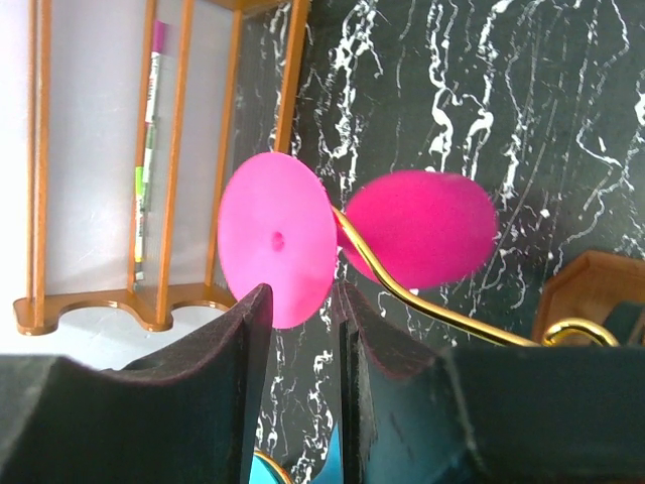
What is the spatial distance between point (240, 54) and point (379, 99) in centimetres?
31.8

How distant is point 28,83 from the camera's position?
50.1cm

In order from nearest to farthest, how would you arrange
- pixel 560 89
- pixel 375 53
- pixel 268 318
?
pixel 268 318 → pixel 560 89 → pixel 375 53

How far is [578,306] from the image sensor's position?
12.08 inches

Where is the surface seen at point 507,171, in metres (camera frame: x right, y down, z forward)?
(0.166, -0.066, 0.355)

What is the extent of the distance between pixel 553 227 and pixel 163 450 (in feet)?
1.150

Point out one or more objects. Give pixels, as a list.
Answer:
- pink wine glass (418, 227)

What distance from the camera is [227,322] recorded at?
0.104 m

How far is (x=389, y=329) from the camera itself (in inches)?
3.83

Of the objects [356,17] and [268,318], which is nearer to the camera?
[268,318]

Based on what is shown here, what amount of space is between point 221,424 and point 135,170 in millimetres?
587

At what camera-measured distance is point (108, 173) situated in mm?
588

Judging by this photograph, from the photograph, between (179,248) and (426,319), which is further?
(179,248)

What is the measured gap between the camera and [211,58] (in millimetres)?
641

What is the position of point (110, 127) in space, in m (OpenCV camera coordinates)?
(-0.311, -0.173, 0.575)

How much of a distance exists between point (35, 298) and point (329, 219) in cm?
49.1

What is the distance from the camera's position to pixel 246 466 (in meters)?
0.106

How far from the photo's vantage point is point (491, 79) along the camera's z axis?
36.0 centimetres
